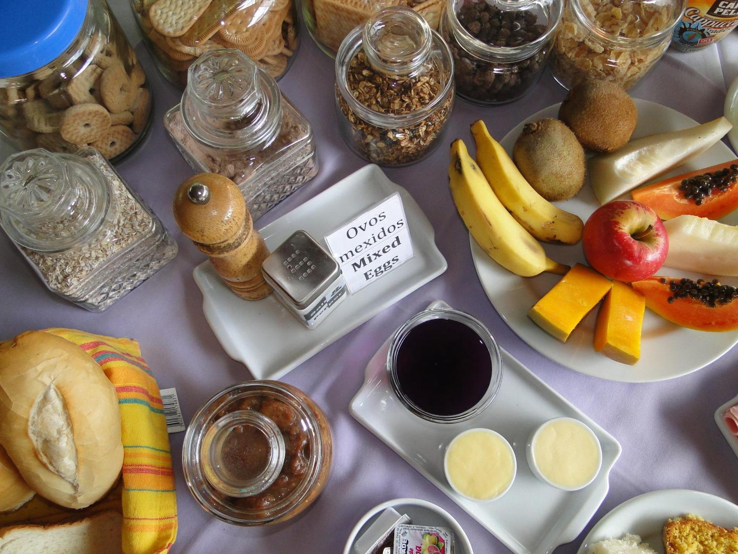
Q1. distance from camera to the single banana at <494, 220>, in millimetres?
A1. about 697mm

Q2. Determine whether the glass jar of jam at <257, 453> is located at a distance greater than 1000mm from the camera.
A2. no

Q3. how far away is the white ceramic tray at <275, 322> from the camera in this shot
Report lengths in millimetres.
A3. about 731mm

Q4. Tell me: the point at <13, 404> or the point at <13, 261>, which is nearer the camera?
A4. the point at <13, 404>

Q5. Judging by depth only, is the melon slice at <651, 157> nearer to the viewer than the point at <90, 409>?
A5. no

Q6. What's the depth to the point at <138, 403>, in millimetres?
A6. about 665mm

